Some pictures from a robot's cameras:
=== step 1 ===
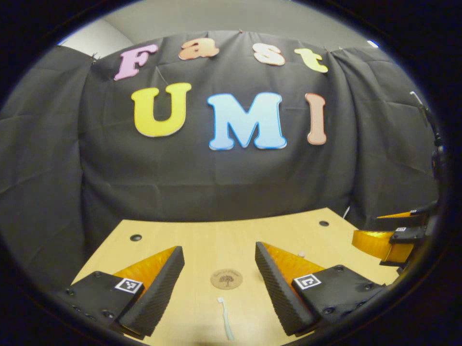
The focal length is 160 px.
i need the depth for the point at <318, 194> 71.3 centimeters
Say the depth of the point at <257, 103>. 59.5 centimeters
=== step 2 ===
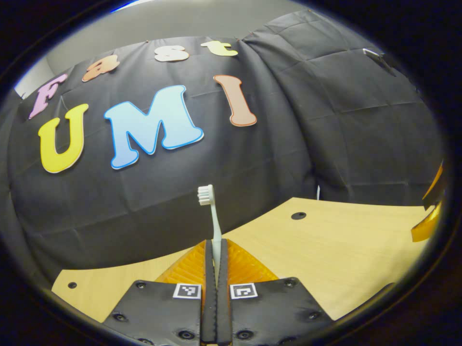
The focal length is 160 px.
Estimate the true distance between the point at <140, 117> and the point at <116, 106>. 12.9 centimeters
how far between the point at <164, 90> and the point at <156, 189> 48.6 centimeters
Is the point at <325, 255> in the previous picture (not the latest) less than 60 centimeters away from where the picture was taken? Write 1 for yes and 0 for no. 1
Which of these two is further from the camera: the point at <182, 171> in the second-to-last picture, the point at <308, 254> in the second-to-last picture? The point at <182, 171> in the second-to-last picture
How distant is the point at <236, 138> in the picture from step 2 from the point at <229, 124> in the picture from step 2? 7.2 centimeters
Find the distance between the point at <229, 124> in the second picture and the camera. 60.6 centimeters
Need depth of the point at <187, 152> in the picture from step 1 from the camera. 61.0 centimeters
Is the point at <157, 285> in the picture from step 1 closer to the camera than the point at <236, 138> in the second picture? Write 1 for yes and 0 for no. 1
